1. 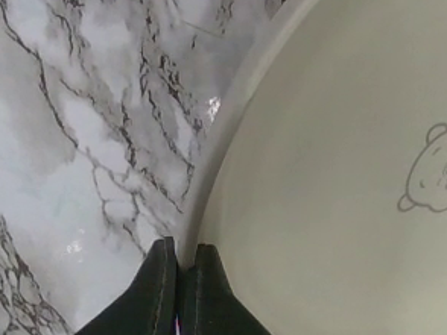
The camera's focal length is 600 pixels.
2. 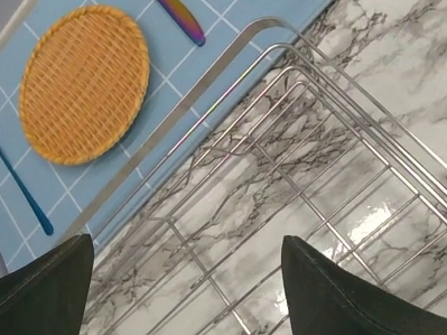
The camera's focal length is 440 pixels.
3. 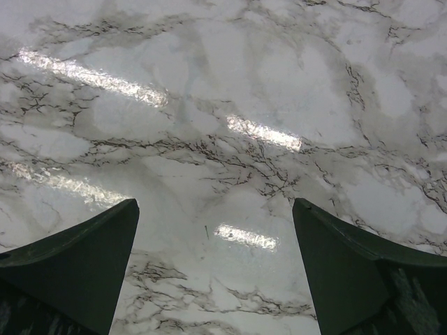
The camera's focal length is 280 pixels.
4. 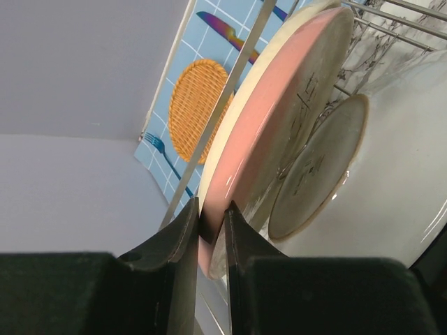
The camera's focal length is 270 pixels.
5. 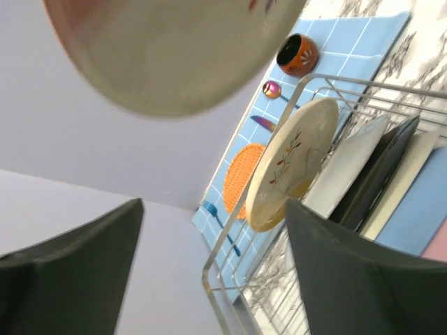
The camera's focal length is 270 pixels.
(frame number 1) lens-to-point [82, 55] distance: 20.6 centimetres
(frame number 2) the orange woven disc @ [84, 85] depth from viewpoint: 48.8 centimetres
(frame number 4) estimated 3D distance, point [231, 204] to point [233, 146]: 2.8 centimetres
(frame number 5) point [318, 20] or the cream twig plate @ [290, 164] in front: the cream twig plate @ [290, 164]
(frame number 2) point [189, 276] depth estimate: 40.3 centimetres
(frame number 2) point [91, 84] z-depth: 48.3 centimetres
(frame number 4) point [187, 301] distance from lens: 8.9 centimetres
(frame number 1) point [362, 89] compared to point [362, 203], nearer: point [362, 89]
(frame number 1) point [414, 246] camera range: 19.7 centimetres
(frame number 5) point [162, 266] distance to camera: 58.6 centimetres
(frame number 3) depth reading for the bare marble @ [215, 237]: 25.0 centimetres
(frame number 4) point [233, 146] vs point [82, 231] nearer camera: point [233, 146]
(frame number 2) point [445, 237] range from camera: 32.6 centimetres
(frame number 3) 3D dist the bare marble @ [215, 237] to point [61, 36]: 21.3 centimetres
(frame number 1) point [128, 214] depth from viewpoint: 23.2 centimetres
